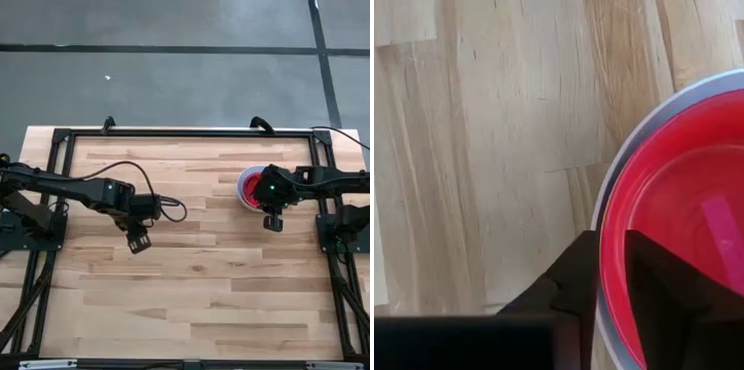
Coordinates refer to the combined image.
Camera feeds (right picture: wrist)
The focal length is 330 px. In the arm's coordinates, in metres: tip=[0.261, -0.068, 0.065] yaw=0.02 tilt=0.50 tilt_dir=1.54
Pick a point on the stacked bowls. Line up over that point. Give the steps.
Stacked bowls: at (741, 215)
Where the gripper would land: (597, 239)
Gap right in the image ≈ 0.063 m
Gap up in the image ≈ 0.012 m
Image right, in the arm's axes = (cos(yaw), sin(yaw)) = (cos(0.02), sin(0.02)) = (1.000, 0.020)
Image up, in the arm's axes = (-sin(yaw), cos(yaw)) = (-0.020, 1.000)
Move = gap right × image right + gap up × image up = 0.063 × (1.000, 0.020) + 0.012 × (-0.020, 1.000) = (0.063, 0.013) m
Target = tip + move = (0.261, -0.068) + (0.063, 0.013) = (0.324, -0.055) m
Length of the move = √(0.063² + 0.013²) = 0.064 m
Lined up to begin with (within 0.02 m)? 0.064 ≥ 0.02, so no
